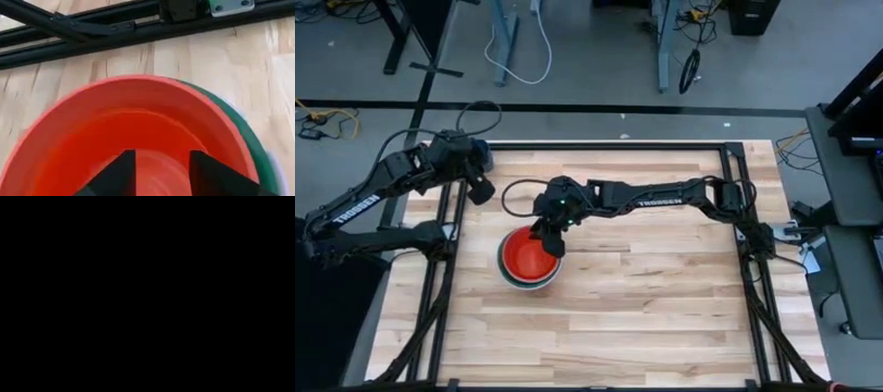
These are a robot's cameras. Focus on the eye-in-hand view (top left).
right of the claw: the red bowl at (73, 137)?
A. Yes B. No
B
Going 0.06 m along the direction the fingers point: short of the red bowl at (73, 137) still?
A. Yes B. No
A
